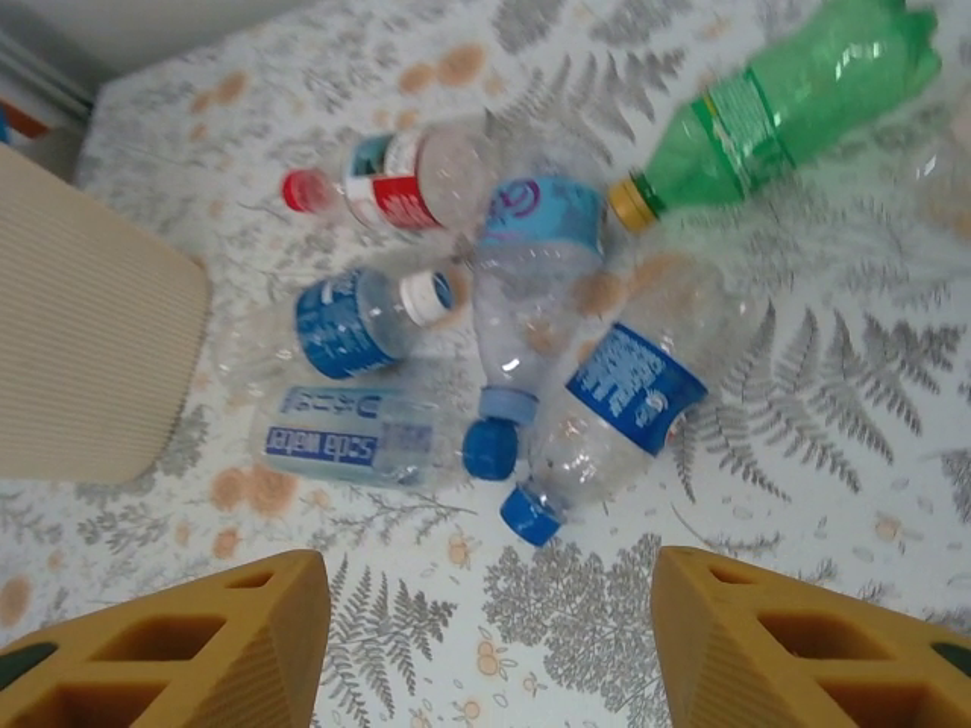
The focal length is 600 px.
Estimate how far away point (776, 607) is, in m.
0.07
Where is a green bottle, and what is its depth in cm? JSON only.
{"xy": [865, 56], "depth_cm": 27.0}
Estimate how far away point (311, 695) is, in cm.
8.8
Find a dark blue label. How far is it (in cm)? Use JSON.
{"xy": [628, 379], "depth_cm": 27.3}
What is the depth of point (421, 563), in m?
0.35
